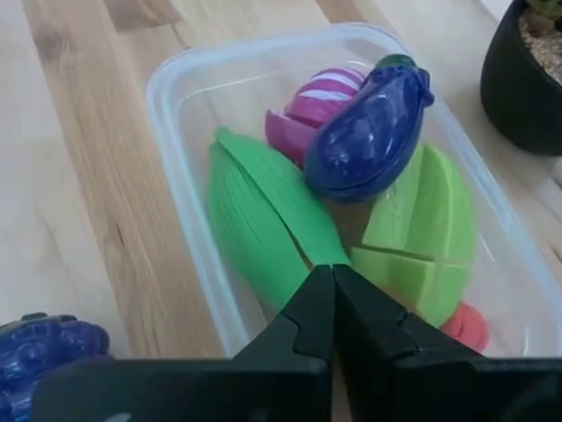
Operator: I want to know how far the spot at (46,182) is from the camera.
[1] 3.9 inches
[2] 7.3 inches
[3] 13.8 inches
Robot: [2]
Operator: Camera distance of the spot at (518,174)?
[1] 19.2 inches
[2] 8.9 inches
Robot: [2]
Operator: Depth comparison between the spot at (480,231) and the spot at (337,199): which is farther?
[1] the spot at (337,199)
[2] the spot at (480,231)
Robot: [2]
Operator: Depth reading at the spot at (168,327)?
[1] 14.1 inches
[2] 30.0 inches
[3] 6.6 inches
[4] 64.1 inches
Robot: [3]
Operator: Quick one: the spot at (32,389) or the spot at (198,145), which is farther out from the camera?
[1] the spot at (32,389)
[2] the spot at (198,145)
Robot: [2]
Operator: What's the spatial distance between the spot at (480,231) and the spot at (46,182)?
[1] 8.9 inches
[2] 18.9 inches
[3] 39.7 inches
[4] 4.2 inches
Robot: [1]
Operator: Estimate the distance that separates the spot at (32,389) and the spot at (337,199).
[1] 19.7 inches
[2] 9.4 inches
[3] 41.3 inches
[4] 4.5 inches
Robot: [4]
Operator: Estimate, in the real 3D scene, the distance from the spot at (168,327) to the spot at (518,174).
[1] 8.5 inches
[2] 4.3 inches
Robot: [1]
